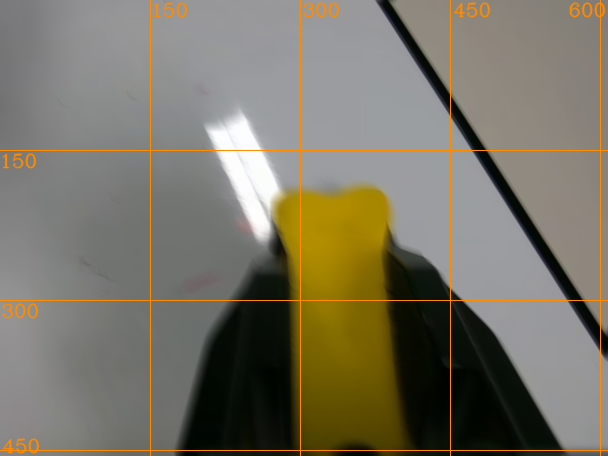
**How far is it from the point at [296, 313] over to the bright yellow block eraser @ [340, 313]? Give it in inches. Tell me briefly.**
The distance is about 0.4 in.

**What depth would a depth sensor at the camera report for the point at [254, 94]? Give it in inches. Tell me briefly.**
I'd say 5.1 in.

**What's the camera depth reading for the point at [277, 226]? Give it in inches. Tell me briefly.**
3.8 in, roughly.

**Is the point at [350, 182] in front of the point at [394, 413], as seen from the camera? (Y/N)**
N.

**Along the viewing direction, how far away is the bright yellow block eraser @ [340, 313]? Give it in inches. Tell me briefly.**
Roughly 3.4 in.

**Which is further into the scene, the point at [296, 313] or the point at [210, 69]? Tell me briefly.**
The point at [210, 69] is further away.

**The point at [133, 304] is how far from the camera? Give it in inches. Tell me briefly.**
It's about 4.3 in away.

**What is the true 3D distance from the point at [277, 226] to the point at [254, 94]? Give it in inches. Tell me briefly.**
approx 2.3 in

